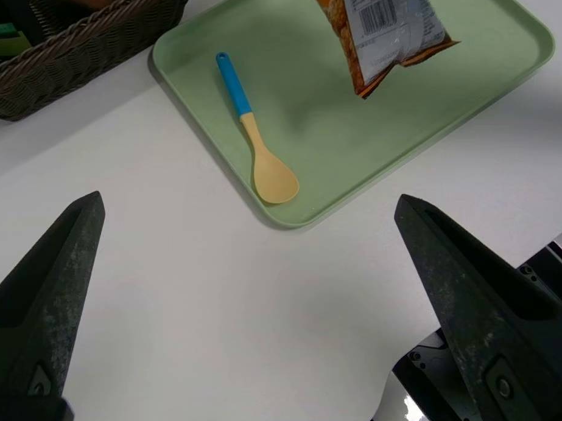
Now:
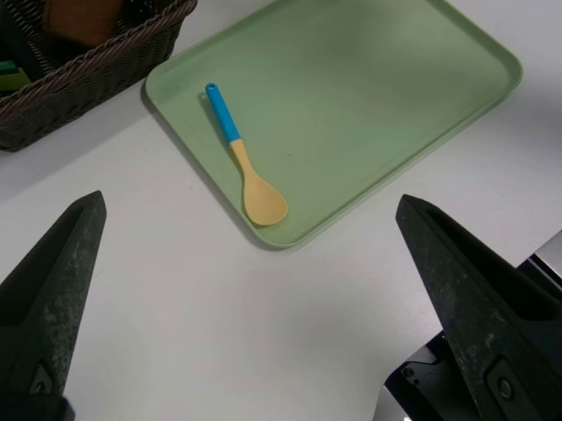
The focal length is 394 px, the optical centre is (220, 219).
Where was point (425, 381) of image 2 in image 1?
[431, 365]
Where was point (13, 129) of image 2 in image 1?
[14, 97]
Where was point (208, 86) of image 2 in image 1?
[219, 56]
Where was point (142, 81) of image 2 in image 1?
[150, 49]
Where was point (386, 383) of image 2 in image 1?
[393, 369]
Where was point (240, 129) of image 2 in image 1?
[251, 102]
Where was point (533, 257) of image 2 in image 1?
[551, 244]
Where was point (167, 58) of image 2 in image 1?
[176, 24]
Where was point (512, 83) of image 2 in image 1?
[543, 58]
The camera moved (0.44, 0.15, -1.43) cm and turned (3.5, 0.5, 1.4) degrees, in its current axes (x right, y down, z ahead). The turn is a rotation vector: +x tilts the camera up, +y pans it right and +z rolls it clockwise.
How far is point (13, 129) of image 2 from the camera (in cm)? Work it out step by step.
Match in image 1: (14, 97)
Lens distortion: small
Corrected for the turn = (14, 97) rotated by (-3.5, -0.5, -1.4) degrees = (10, 127)
Shift in x = 10 - 13 = -3 px, too small to triangulate
Depth ≈ 39.5 cm
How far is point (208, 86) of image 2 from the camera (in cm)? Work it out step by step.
Match in image 1: (219, 56)
Lens distortion: small
Corrected for the turn = (219, 56) rotated by (-3.5, -0.5, -1.4) degrees = (212, 84)
Shift in x = 212 - 208 = 4 px, too small to triangulate
Depth ≈ 44.2 cm
